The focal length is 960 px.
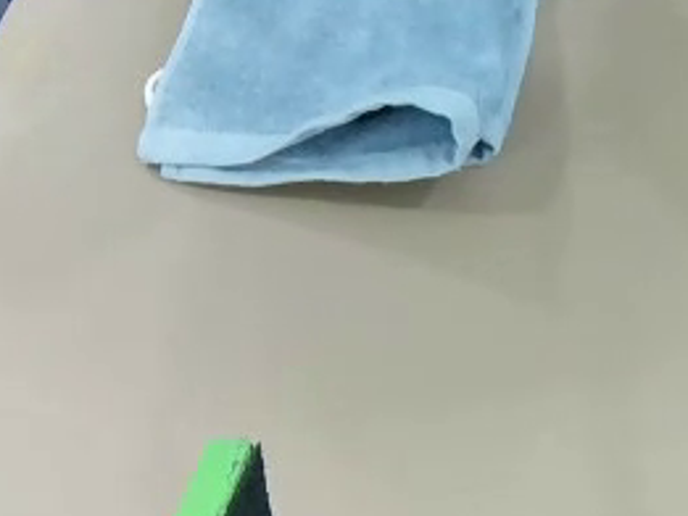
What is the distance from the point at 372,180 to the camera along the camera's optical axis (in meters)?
0.43

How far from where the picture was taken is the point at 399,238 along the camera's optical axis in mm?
426

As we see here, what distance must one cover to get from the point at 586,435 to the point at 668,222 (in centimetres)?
11.0

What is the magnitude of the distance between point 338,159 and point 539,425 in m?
0.15

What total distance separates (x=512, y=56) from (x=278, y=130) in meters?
0.12

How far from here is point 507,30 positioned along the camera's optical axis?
0.47m

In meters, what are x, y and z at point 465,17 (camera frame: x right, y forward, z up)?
(0.060, 0.479, 0.124)

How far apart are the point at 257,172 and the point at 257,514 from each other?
325 millimetres

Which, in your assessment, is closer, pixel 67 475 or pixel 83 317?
pixel 67 475

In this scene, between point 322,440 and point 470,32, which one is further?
point 470,32

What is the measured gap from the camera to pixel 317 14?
1.608 ft

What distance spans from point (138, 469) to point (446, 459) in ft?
0.41

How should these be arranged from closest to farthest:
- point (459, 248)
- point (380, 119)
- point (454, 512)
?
point (454, 512) < point (459, 248) < point (380, 119)

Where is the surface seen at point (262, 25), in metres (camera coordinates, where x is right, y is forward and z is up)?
(-0.045, 0.489, 0.120)

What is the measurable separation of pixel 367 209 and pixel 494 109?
0.08m

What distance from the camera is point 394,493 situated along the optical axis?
36.9cm

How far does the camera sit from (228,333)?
0.41 m

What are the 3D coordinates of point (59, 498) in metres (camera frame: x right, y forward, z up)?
(-0.121, 0.382, -0.100)

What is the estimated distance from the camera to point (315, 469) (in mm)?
377

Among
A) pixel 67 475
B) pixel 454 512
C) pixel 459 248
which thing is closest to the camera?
pixel 454 512

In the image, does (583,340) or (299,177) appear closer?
(583,340)

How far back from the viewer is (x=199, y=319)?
0.42 meters

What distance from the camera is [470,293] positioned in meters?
0.41
